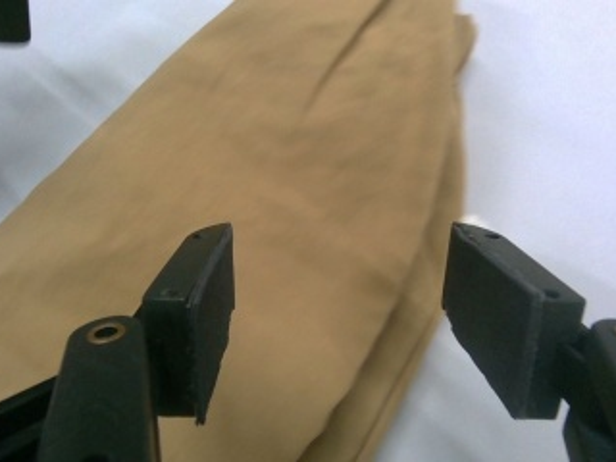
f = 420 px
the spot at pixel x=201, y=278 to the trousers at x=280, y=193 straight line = 11 cm
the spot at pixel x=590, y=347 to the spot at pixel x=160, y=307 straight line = 7 cm
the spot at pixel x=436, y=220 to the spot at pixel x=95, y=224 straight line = 15 cm
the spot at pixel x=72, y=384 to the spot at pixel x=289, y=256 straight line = 12 cm
